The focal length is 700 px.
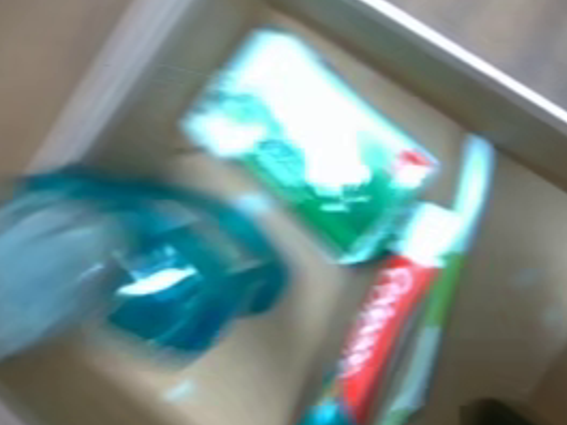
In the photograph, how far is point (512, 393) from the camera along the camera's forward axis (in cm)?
29.4

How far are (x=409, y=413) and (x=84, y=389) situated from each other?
137 millimetres

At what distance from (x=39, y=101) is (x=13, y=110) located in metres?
0.01

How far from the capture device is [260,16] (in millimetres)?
308

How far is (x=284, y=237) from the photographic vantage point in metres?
0.31

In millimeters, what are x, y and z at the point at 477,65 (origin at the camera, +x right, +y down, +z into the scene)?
(54, -41, 199)

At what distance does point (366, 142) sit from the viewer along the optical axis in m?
0.28

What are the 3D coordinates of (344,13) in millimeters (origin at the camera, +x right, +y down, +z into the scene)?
(20, -66, 230)

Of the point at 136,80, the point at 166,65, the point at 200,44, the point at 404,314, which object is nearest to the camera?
the point at 136,80

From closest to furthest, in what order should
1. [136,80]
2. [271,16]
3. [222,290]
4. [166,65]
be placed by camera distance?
[222,290]
[136,80]
[166,65]
[271,16]

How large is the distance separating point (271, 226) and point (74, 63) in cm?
12.5

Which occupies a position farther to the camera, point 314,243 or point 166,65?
point 314,243

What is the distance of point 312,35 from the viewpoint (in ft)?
1.00

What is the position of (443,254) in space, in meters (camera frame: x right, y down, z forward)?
(0.063, 0.016, 0.288)

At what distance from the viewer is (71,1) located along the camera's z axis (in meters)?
0.33

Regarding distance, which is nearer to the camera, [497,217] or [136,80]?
[136,80]

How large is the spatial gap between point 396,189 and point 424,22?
0.08 m

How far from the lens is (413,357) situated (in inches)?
11.80

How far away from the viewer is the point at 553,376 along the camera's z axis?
28.0 centimetres

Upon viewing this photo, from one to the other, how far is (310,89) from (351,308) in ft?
0.31

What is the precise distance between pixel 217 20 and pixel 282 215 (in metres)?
0.09

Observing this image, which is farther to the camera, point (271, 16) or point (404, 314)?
point (271, 16)

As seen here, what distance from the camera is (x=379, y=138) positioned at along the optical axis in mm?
279
